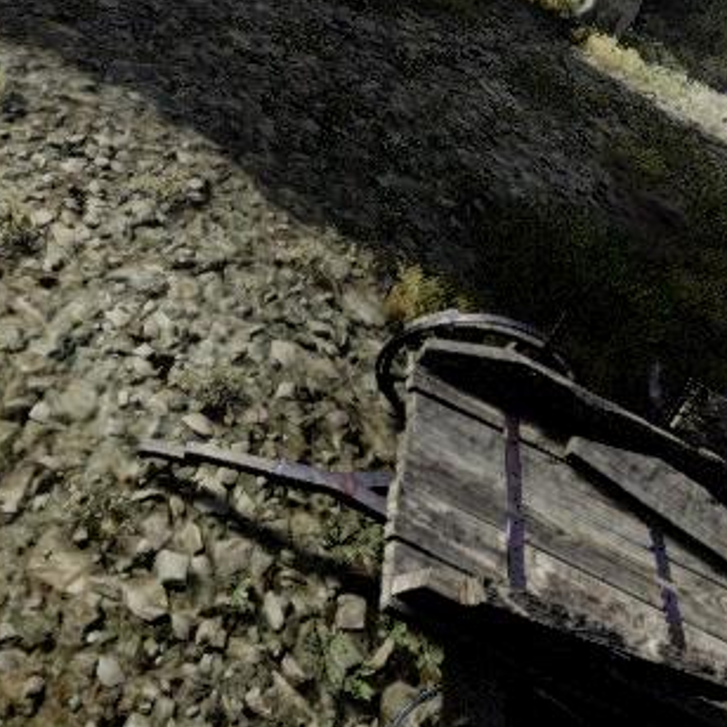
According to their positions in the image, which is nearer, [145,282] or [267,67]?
[145,282]

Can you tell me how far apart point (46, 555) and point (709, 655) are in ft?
10.6

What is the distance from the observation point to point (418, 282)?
19.9 feet

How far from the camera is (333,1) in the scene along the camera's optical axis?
33.0ft

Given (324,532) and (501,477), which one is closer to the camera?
(501,477)

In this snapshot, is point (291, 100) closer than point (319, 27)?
Yes

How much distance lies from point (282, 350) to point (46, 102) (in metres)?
3.05

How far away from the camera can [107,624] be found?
358 cm

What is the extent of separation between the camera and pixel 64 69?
6303mm

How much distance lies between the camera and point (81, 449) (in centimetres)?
405

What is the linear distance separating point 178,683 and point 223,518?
87 centimetres

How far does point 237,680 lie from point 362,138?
562 cm

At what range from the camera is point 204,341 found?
4.96 m

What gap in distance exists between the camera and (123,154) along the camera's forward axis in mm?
5836

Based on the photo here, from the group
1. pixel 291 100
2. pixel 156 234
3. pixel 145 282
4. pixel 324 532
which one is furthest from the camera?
pixel 291 100

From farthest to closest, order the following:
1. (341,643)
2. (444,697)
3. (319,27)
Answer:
(319,27) > (341,643) > (444,697)

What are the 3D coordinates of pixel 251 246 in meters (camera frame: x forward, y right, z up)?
(5.82, -0.90, 0.94)

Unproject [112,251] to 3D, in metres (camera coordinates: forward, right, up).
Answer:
(5.10, -1.79, 0.80)

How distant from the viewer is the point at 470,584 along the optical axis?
9.28ft

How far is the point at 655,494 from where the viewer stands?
4533 millimetres

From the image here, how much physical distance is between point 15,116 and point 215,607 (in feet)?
13.6

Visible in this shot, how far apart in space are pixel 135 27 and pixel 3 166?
9.75 feet

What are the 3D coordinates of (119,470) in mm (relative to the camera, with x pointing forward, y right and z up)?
(4082, -1338, -558)
